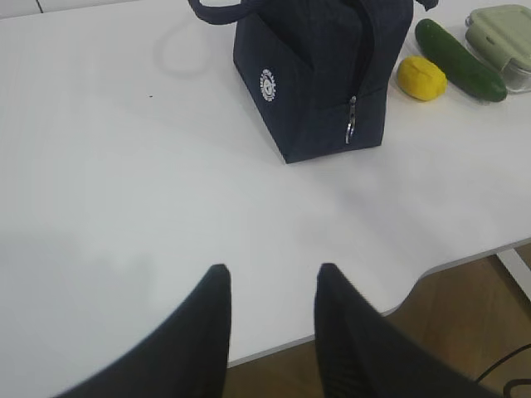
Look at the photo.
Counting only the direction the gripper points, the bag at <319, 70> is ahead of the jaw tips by 28.8 cm.
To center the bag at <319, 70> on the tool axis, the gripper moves 4.6 cm to the right and 3.7 cm up.
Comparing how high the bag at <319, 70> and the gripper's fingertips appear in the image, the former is higher.
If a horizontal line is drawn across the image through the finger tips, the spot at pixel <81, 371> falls below it.
